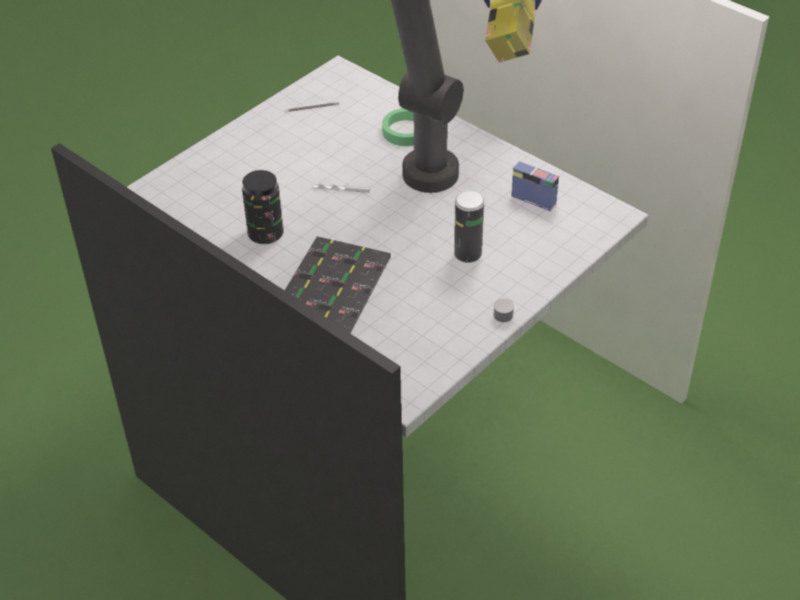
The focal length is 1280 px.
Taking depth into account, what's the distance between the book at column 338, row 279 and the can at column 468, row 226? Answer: ~0.25 m
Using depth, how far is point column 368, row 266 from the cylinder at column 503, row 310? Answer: ~0.27 m
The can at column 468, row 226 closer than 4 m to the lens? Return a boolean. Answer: True
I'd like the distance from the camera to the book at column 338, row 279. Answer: ~2.32 m
